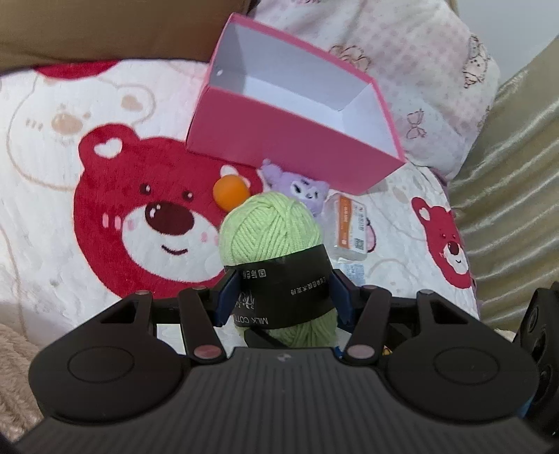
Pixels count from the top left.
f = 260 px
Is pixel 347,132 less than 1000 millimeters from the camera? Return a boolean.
True
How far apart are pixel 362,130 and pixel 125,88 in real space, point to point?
397 millimeters.
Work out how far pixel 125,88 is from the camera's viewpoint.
292 millimeters.
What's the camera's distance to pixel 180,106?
327 millimeters.
